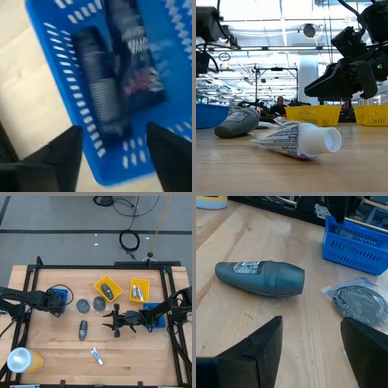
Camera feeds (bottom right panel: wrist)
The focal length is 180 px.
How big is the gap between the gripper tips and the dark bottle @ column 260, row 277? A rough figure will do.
11 cm
